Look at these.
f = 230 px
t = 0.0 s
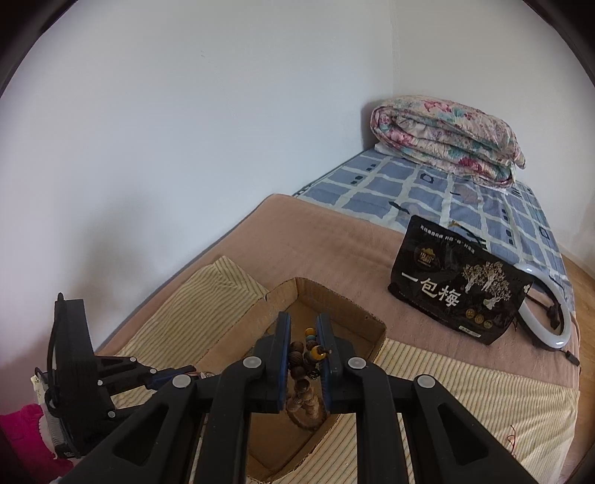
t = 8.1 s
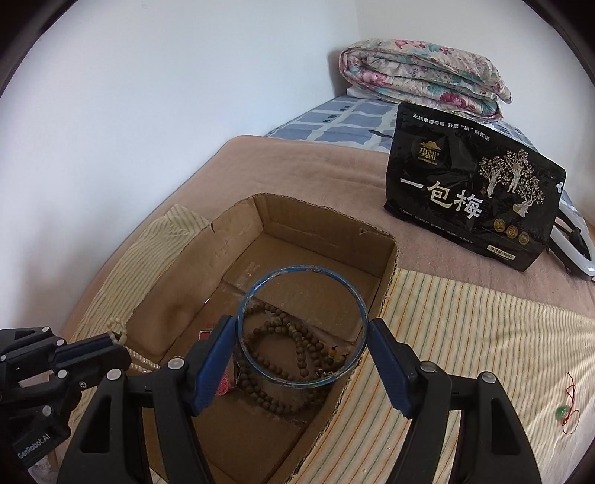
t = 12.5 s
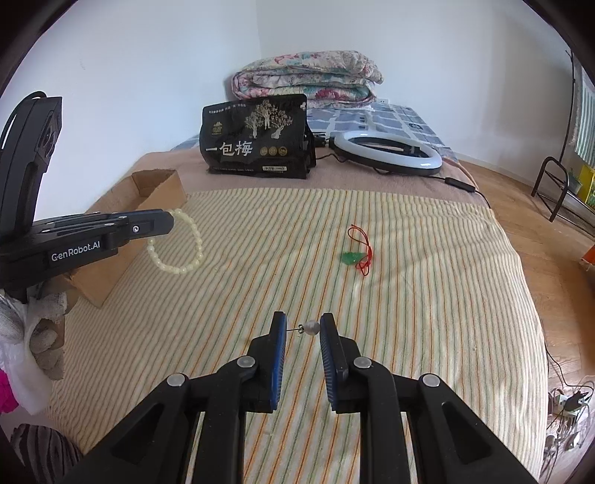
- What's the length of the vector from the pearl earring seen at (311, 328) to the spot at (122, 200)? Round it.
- Approx. 19in.
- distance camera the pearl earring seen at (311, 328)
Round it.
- Approx. 5in.
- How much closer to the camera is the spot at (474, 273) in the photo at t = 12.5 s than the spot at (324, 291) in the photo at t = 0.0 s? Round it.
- 5in.
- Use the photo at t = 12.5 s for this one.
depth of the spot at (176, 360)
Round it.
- Approx. 7in.
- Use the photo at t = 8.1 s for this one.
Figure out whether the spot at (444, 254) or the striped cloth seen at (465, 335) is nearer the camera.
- The striped cloth seen at (465, 335).
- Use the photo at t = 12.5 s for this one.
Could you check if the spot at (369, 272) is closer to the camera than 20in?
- Yep.
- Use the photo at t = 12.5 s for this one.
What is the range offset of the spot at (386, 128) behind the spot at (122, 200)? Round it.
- Approx. 13in.
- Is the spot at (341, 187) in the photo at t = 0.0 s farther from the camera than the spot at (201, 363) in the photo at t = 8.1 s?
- Yep.
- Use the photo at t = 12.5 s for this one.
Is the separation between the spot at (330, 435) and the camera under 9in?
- Yep.
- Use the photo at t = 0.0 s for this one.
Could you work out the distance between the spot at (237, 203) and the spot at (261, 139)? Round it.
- Approx. 7in.
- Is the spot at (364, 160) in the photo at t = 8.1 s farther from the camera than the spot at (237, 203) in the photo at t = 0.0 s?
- Nope.
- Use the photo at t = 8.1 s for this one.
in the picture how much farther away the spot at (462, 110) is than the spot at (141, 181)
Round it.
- Approx. 10in.
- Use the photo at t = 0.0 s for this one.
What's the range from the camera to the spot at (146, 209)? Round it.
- Approx. 14in.
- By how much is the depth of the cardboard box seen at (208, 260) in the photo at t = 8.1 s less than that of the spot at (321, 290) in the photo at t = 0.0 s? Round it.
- 4in.
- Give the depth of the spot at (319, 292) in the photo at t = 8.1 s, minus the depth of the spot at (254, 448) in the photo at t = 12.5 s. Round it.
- 4in.
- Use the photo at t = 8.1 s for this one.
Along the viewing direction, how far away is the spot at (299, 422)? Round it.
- Approx. 6in.
